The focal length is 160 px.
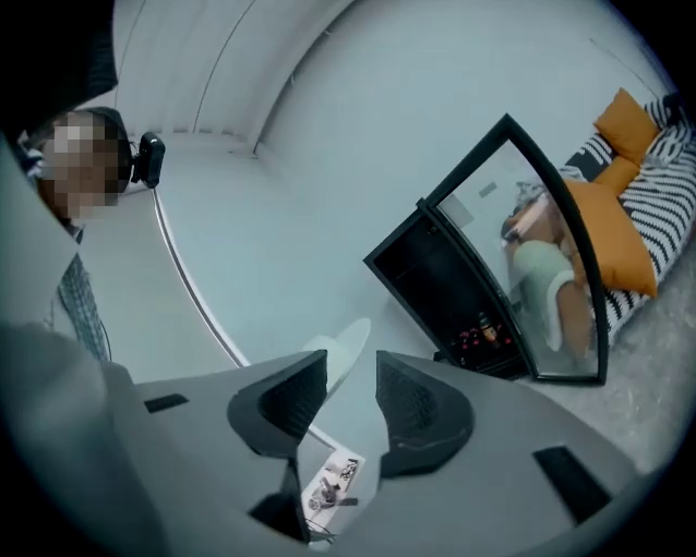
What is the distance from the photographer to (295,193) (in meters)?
1.31

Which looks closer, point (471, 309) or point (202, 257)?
point (202, 257)

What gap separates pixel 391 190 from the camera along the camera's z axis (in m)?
0.96

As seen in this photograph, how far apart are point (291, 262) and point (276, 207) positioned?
0.51m

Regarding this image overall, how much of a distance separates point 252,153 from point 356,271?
169.6 centimetres

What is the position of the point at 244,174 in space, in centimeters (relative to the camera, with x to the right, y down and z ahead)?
(-86.8, -86.6, 111.0)

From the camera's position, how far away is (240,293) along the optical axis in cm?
65.0

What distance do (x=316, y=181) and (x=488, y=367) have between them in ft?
5.59

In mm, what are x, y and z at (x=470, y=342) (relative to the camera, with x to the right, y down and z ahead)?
(666, 354, 746)

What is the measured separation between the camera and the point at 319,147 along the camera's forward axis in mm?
1072

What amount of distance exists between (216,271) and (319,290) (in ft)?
1.72

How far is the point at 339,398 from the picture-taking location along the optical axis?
623 millimetres

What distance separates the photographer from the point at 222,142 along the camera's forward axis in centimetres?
105.8

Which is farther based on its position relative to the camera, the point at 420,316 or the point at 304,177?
the point at 304,177

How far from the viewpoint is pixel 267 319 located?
66.0 cm

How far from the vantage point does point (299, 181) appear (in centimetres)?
125.3

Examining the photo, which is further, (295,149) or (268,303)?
(295,149)
